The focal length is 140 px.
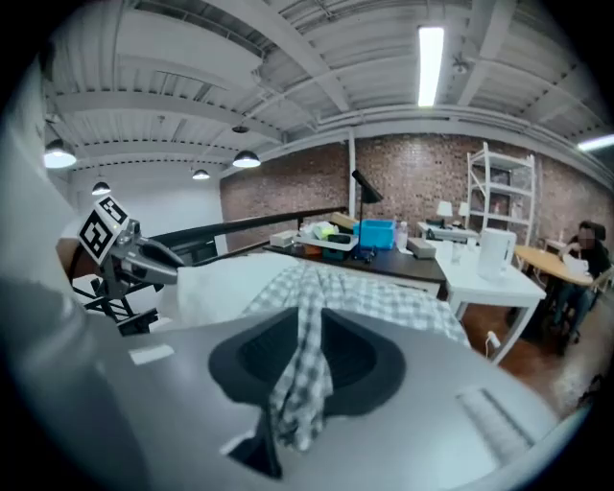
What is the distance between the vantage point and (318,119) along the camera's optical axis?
2280 millimetres

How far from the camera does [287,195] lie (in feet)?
12.274

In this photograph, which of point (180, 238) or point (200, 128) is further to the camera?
point (200, 128)

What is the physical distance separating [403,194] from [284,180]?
2841 millimetres

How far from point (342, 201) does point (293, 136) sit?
2.225m

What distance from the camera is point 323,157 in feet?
9.780

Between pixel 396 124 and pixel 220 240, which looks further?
pixel 220 240

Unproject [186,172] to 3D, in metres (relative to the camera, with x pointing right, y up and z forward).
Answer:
(-4.645, 2.528, 4.268)

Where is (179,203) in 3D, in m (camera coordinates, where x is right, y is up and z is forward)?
(-4.813, 1.296, 4.296)

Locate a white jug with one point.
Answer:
(493, 251)

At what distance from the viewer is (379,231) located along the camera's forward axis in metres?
0.953

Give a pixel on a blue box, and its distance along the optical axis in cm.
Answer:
(379,234), 95.6 cm

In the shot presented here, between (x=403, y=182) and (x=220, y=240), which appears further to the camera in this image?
(x=220, y=240)

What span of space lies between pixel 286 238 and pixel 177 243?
0.725 metres

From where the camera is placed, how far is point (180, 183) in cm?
418.6

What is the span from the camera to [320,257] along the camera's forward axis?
883 mm

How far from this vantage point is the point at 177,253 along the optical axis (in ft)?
14.402

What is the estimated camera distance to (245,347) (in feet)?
0.192

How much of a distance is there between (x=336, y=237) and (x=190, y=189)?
248.55 inches
